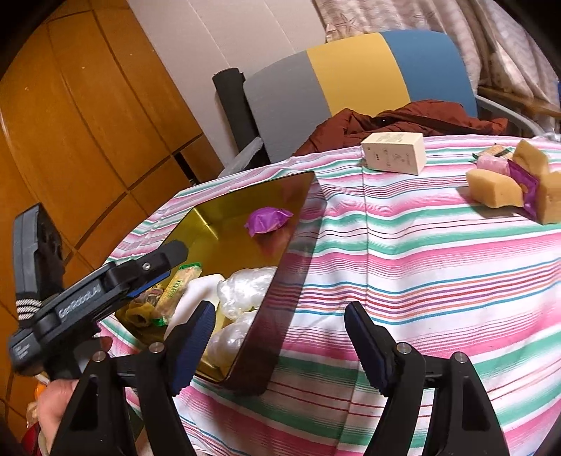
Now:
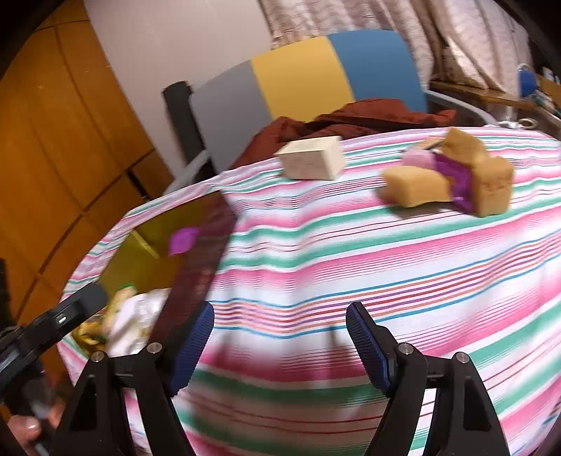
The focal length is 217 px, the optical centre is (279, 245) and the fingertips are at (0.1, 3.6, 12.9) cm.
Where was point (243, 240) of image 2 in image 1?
[336, 224]
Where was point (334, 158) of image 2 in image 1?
[419, 153]
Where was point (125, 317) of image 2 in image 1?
[193, 299]
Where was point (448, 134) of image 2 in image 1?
[518, 145]
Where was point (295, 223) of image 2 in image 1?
[389, 212]
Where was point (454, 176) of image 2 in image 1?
[526, 185]
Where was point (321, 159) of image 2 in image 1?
[410, 153]
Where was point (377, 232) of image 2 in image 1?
[468, 227]
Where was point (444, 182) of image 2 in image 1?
[519, 189]
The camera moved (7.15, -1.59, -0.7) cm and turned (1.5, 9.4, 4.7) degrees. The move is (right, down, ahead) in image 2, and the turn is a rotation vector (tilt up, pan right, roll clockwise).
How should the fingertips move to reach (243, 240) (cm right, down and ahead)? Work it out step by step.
Same point in image 1: (336, 224)
Lens distortion: small
Without the rotation = (336, 224) rotated by (-1.5, -9.4, -4.7) degrees = (298, 227)
Disparity in x = 298 - 243 = 55 px
Pixels from centre = 298 - 279 = 19 px
Depth = (focal length * move right - pixels from centre * move ahead) / disparity = (217 * 7.15 - 19 * (-0.7)) / 55 = (1551.55 - (-13.3)) / 55 = 1564.85 / 55 = 28.5 cm
Right of the camera ≈ -4.8 cm
Down from the camera ≈ -0.8 cm
From the fingertips = (right, down, depth) - fingertips = (-4.8, -0.8, 28.5) - (0.1, 3.6, 12.9) = (-4.9, -4.4, 15.6) cm
Between the fingers? no
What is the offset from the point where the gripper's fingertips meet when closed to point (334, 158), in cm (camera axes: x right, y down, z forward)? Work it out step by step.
Same point in image 1: (419, 153)
Lens distortion: too large to triangulate
Estimated depth ≈ 28.7 cm
Right of the camera ≈ 8.0 cm
Down from the camera ≈ -12.7 cm
From the fingertips = (right, down, depth) - fingertips = (8.0, -12.7, 28.7) - (0.1, 3.6, 12.9) = (7.9, -16.3, 15.8) cm
Between the fingers? no
